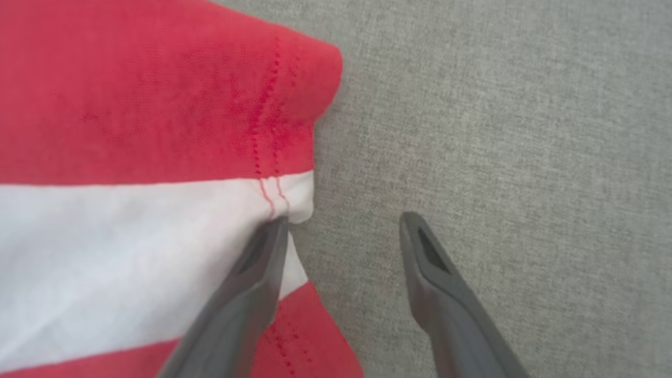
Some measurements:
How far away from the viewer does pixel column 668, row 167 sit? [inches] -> about 4.5in
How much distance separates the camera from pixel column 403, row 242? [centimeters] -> about 10.2cm
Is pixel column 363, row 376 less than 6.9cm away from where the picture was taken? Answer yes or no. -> no
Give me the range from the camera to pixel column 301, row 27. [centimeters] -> about 13.2cm
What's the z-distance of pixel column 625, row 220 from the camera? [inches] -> about 4.3in
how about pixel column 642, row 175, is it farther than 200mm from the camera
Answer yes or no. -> no
